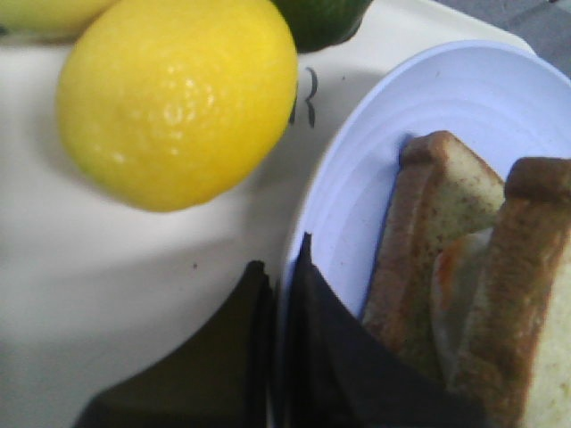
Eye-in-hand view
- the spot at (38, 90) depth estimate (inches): 5.6
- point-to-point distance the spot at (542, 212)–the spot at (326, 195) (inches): 2.7
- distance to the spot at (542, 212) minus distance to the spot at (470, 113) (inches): -2.9
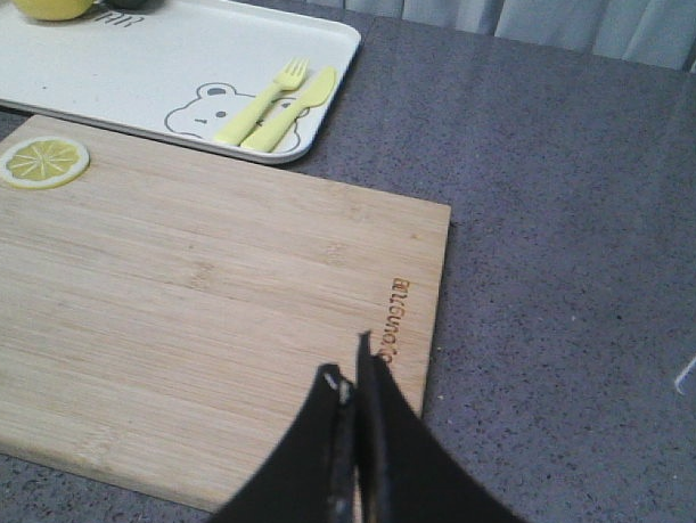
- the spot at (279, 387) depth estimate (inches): 11.4
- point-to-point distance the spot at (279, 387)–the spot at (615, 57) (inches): 23.8
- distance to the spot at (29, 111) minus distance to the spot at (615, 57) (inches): -8.6
